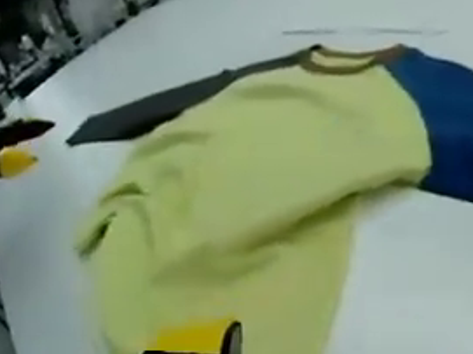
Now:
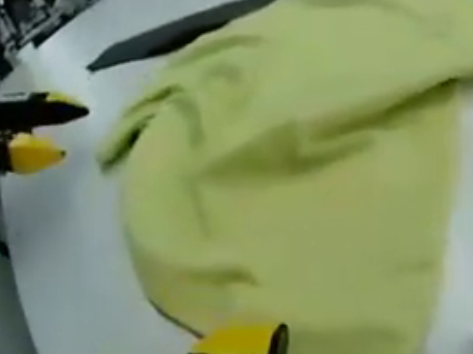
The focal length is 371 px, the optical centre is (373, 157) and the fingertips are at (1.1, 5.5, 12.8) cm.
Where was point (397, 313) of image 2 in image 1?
out of view
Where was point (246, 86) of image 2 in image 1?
[188, 189]
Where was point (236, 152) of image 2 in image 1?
[177, 259]
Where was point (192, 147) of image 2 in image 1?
[146, 248]
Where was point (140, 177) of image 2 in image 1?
[107, 273]
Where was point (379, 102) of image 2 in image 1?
[291, 213]
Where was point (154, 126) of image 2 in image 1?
[116, 224]
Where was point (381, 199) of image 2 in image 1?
[280, 310]
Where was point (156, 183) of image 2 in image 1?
[119, 282]
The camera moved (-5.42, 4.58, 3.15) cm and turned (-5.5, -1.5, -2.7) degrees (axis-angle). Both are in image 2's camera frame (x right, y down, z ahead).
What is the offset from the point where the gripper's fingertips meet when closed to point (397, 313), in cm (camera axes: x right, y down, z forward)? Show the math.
Match in image 1: out of view, so can't triangulate
Depth ≈ 12.8 cm
Right of the camera ≈ 0.9 cm
Down from the camera ≈ 5.7 cm
From the fingertips = (right, down, depth) - fingertips = (0.9, 5.7, 12.8) - (1.1, 5.5, 12.8) = (-0.2, 0.2, 0.0) cm
Would the fingertips close on that exact spot? yes
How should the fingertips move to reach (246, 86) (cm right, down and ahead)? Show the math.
Match in image 1: (188, 189)
Lens distortion: too large to triangulate
Depth ≈ 26.6 cm
Right of the camera ≈ -9.6 cm
Down from the camera ≈ -5.4 cm
From the fingertips = (right, down, depth) - fingertips = (-9.6, -5.4, 26.6) - (1.1, 5.5, 12.8) = (-10.7, -10.9, 13.8) cm
Would the fingertips close on that exact spot? no
